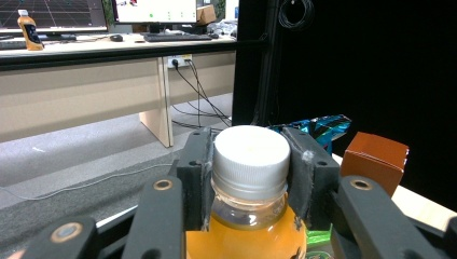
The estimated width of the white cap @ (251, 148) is 0.026 meters.
